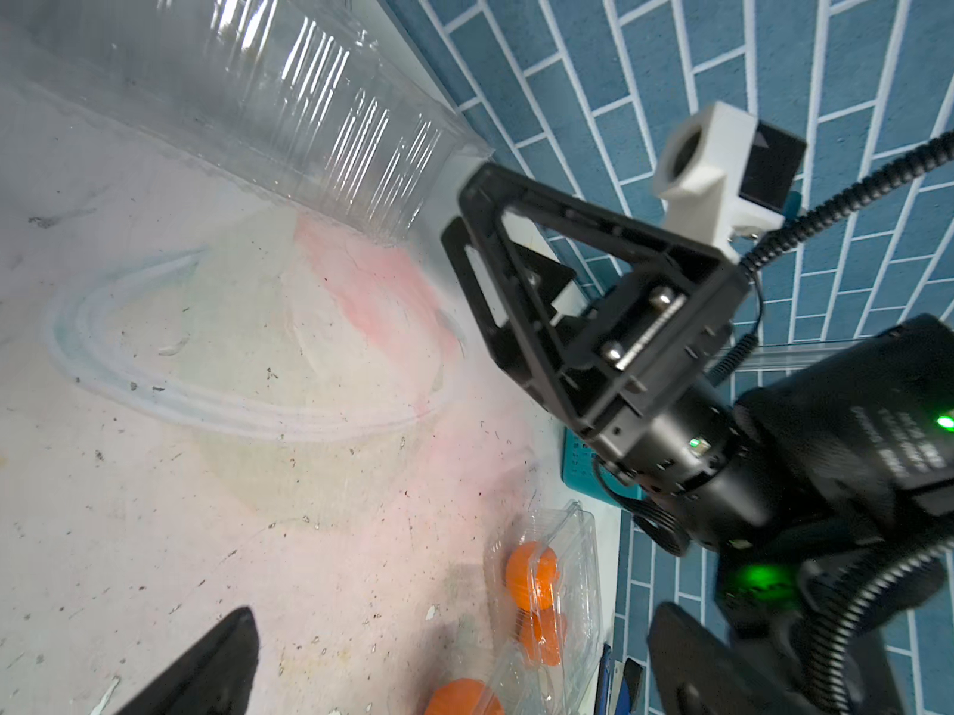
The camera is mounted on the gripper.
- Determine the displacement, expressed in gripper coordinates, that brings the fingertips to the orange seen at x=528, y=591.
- In the end effector's own frame, reaching the orange seen at x=528, y=591 takes a move of 7.3 cm to the right, 25.9 cm down and 20.0 cm forward.
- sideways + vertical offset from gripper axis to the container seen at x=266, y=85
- That's 10.6 cm to the left and 12.6 cm up.
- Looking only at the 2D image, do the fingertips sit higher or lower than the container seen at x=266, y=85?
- In the 2D image, the fingertips appear lower than the container seen at x=266, y=85.
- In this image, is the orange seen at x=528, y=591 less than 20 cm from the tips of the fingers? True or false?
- False.
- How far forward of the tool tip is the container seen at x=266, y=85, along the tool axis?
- The container seen at x=266, y=85: 21.0 cm.
